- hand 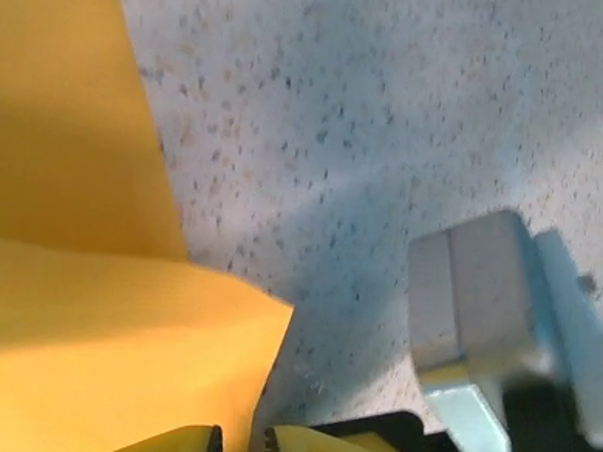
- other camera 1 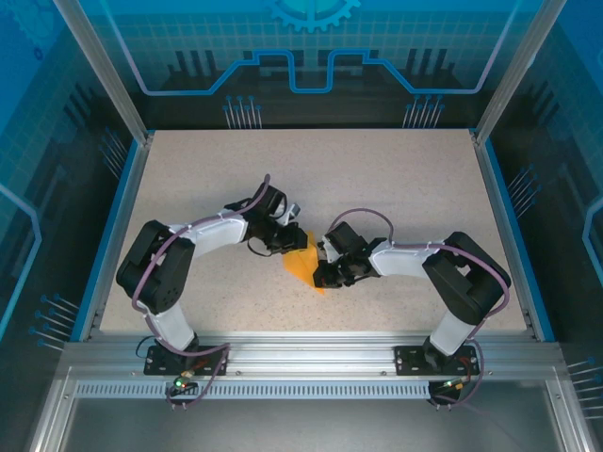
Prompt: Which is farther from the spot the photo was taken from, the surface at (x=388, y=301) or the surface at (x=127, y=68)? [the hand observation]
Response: The surface at (x=388, y=301).

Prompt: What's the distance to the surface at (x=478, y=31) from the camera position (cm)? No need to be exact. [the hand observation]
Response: 22 centimetres.

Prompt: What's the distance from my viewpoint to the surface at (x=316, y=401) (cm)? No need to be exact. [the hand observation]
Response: 21 centimetres.

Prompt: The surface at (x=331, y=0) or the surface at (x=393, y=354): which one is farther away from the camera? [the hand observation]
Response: The surface at (x=393, y=354).

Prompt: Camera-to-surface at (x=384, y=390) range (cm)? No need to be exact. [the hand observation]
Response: 24 centimetres.

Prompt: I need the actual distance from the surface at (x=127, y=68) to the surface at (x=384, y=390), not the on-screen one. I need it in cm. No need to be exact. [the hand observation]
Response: 16 centimetres.

